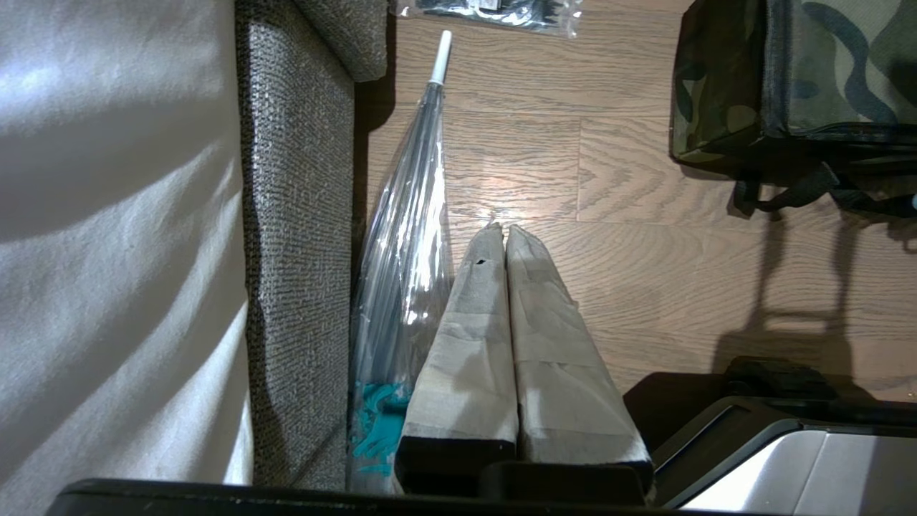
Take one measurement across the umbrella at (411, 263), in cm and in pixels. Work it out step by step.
Actual size ≈ 10.4 cm
Edges: (362, 254), (448, 270)
Size in pixels = √((448 - 362)² + (270 - 254)²) = 87 px
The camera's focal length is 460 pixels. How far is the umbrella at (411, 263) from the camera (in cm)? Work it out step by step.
Distance from the camera = focal length · actual size / size in pixels = 460 · 10.4 / 87 = 55.0 cm
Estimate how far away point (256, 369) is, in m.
0.271
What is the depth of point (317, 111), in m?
0.348
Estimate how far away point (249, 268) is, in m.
0.273
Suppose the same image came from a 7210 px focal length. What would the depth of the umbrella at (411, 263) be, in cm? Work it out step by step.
Distance from the camera = focal length · actual size / size in pixels = 7210 · 10.4 / 87 = 861.9 cm
